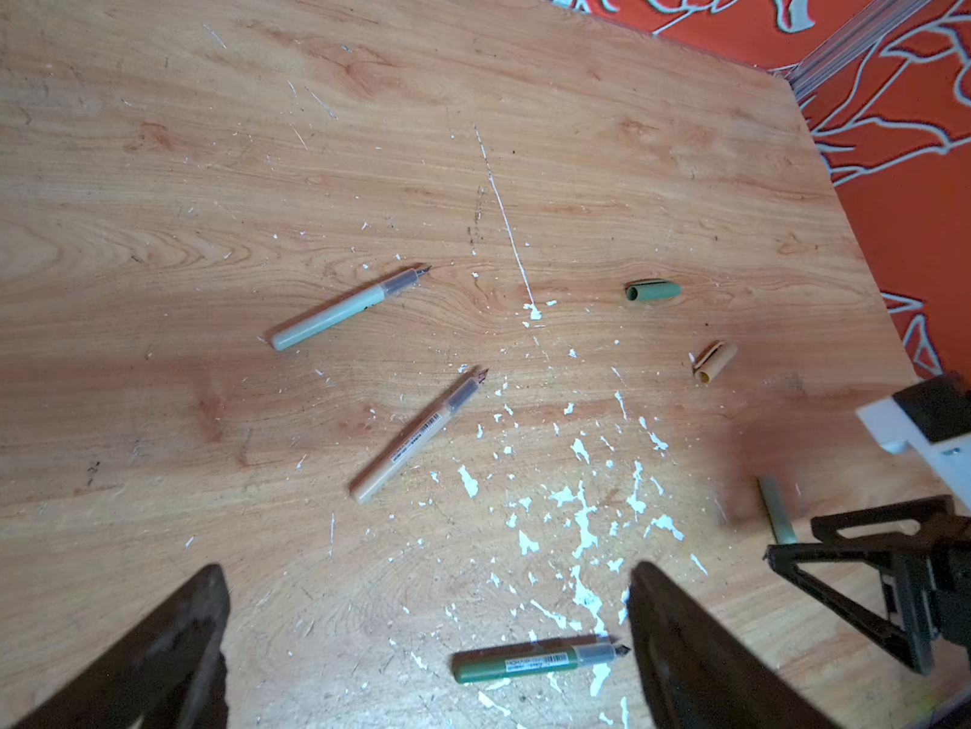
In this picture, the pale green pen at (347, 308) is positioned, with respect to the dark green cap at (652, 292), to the left.
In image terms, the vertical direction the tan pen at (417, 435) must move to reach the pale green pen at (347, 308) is up.
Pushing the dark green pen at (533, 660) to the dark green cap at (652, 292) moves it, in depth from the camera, farther
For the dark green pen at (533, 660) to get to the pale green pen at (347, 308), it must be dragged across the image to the left.
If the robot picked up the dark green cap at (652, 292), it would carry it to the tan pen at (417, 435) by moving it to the left in the frame.
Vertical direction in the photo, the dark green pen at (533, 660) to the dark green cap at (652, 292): up.
